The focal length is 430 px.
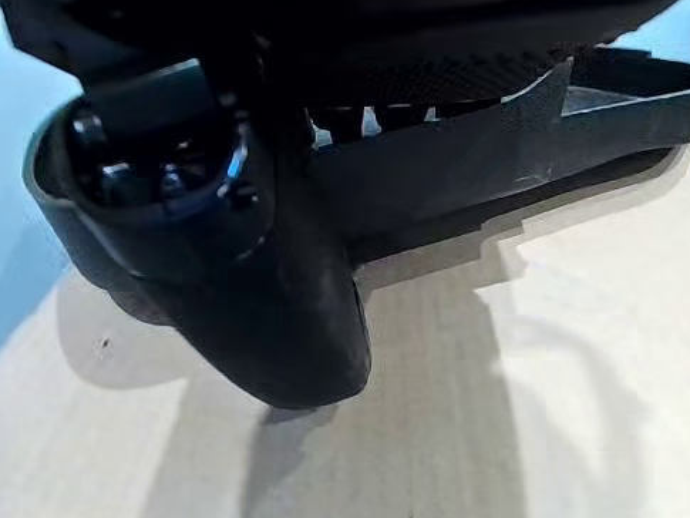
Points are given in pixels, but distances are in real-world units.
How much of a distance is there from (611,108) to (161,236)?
0.12m

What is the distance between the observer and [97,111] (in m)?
0.06

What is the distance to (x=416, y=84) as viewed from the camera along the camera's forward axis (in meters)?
0.07

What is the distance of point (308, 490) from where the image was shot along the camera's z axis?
0.309ft

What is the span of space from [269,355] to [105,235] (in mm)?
30

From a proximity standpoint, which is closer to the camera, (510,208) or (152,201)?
(152,201)

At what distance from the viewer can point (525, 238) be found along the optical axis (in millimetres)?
139

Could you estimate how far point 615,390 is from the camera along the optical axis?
0.10m

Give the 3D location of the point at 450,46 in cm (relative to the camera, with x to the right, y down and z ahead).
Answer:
(1.5, -2.9, 5.9)

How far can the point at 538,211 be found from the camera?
0.467 ft

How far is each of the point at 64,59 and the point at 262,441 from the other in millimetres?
85

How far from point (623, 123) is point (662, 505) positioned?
3.97 inches

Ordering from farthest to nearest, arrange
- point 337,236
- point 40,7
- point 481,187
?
1. point 481,187
2. point 337,236
3. point 40,7

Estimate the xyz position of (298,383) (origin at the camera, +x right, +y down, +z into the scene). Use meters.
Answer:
(-0.008, 0.022, 0.076)

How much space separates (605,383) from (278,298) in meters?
0.09

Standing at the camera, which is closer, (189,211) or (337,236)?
(189,211)

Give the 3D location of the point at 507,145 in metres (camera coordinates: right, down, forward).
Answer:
(0.043, -0.030, 0.113)

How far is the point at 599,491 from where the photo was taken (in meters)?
0.09

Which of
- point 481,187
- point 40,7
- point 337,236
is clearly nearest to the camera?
point 40,7

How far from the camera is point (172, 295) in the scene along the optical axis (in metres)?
0.07

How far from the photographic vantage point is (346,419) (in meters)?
0.10

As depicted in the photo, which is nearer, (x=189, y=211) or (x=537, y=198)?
(x=189, y=211)
